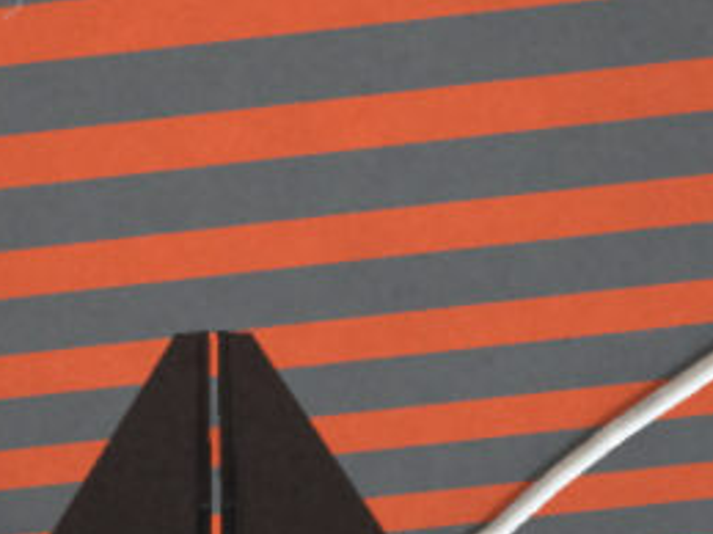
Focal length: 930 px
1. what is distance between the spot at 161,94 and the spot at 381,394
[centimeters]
8.6 centimeters
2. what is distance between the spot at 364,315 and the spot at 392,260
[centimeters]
1.4 centimeters
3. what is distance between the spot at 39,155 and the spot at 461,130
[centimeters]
8.4 centimeters
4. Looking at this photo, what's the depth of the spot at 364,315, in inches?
8.1 inches
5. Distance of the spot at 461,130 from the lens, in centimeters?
18.8 centimeters
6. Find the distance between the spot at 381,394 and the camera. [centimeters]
21.7 centimeters
